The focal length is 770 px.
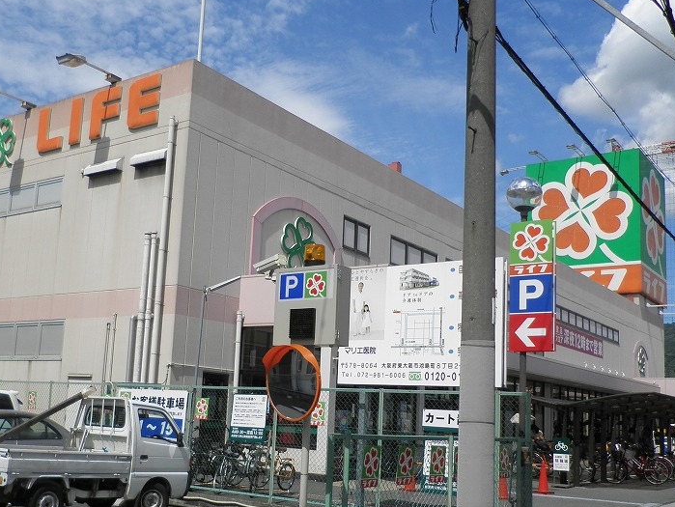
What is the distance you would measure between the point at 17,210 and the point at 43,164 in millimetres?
1716

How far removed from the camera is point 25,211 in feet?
77.9

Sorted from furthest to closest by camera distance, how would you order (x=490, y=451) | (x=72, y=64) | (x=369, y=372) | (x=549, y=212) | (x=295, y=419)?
(x=549, y=212), (x=72, y=64), (x=369, y=372), (x=490, y=451), (x=295, y=419)

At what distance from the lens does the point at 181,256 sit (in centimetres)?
1958

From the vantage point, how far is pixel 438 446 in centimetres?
1120

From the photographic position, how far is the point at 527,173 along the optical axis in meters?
62.4

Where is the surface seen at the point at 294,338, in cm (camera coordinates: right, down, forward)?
(-42, 82, 739)

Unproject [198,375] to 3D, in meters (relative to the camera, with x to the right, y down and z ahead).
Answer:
(-3.56, 3.11, 19.53)

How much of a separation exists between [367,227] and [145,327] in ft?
31.2

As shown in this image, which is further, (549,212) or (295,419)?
(549,212)

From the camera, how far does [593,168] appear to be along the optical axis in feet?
195

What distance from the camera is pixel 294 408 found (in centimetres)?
674

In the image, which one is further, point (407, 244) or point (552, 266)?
point (407, 244)

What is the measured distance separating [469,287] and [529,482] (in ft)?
13.5

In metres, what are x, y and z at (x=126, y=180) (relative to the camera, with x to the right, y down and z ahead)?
(-5.83, -2.02, 21.22)

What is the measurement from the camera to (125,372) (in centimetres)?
1981

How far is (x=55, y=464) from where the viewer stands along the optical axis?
10616 millimetres

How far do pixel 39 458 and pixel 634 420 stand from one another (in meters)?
24.6

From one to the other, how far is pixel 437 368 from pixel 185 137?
29.4ft

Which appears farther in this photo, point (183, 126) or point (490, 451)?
point (183, 126)

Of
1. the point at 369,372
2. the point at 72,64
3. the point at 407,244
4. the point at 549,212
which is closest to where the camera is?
the point at 369,372

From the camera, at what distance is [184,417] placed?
49.2 feet

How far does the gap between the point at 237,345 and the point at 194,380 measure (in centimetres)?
165
